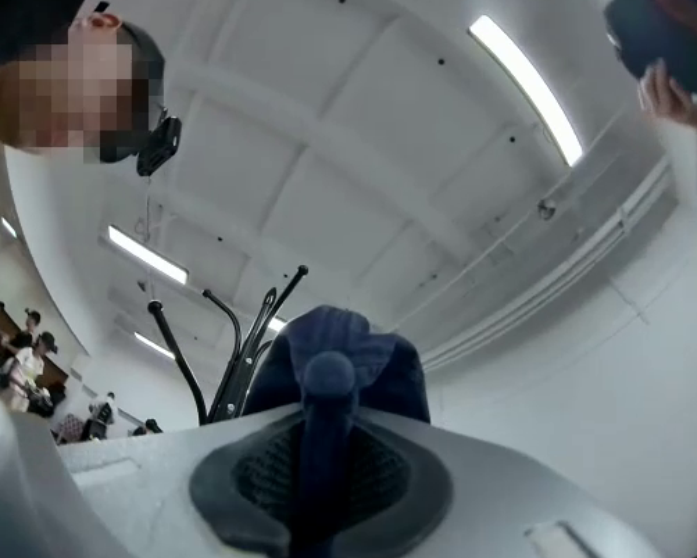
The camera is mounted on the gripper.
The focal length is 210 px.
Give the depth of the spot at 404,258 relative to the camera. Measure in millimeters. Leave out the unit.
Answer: 2844
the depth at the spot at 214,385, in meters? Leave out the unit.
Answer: 4.284
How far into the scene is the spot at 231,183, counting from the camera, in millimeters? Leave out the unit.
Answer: 2308
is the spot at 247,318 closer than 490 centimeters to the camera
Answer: Yes.
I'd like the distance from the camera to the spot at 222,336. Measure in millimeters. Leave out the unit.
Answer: 3661
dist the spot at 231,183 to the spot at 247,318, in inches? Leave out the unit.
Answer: 85.1
